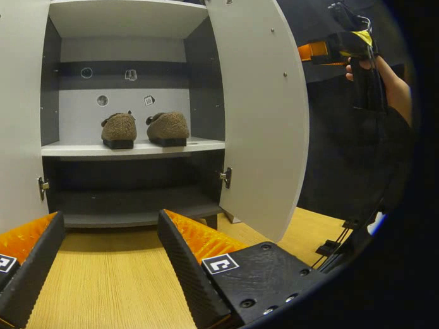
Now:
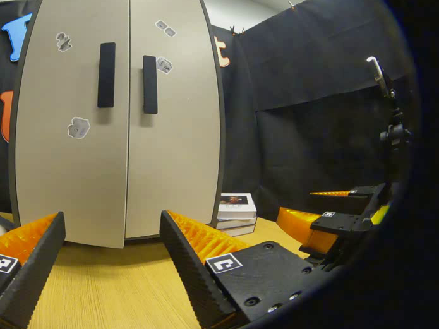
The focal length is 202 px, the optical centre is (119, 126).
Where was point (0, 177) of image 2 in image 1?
hidden
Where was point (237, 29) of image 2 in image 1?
hidden
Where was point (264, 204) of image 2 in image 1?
hidden
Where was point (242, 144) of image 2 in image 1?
hidden
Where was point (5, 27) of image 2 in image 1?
hidden
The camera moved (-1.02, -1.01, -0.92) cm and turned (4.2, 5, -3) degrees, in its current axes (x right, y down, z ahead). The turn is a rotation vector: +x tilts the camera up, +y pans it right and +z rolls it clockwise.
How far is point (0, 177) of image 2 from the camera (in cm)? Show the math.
In image 1: hidden, so can't triangulate
Depth ~ 79.2 cm
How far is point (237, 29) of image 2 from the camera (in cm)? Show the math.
In image 1: hidden, so can't triangulate
Depth ~ 118.0 cm
